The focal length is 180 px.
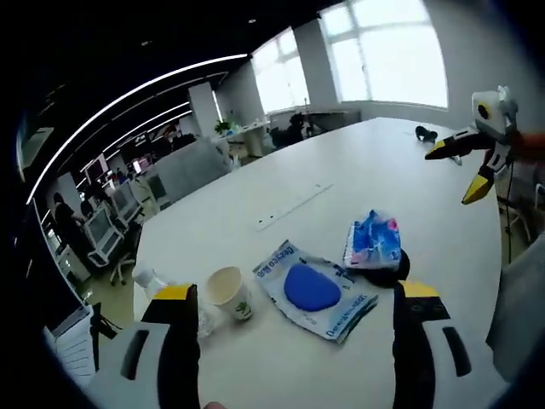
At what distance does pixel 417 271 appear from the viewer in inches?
10.22

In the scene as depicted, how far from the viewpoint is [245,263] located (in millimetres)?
385

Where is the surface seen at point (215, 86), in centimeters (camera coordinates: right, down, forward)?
(-265.8, -440.4, 493.5)

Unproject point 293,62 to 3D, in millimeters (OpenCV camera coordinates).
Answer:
(59, -2760, 2555)

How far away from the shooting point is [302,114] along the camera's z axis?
2.636 meters

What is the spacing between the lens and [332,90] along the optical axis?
7.679 ft

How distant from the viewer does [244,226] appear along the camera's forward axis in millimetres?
506

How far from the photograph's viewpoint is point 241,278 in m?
0.252

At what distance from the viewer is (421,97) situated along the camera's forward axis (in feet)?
4.696

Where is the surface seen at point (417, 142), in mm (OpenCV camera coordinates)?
(735, -386, 797)

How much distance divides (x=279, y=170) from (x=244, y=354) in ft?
2.340

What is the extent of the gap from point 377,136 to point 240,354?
1213 millimetres

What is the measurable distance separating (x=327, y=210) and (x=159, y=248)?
57.9cm

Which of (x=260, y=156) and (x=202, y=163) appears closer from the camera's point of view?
(x=202, y=163)

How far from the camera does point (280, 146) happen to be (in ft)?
8.490

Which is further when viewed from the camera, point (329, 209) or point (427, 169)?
point (427, 169)

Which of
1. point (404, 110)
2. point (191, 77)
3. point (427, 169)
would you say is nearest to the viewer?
point (427, 169)

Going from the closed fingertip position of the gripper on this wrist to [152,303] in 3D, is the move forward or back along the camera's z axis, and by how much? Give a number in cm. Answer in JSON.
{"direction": "back", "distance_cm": 6.0}

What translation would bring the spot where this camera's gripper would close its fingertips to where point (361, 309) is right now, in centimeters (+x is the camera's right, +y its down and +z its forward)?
(10.9, 9.8, 10.0)

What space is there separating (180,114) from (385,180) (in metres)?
6.732

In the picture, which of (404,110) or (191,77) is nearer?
(404,110)

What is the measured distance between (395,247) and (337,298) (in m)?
0.136

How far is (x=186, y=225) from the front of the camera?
59.1 cm

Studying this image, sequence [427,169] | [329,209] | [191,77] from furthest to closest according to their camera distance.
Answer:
[191,77], [427,169], [329,209]

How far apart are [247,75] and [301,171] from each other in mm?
4586

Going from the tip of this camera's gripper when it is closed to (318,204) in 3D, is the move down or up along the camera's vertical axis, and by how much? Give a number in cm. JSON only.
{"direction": "up", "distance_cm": 6.7}

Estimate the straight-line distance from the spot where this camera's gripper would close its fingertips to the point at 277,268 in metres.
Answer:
0.226
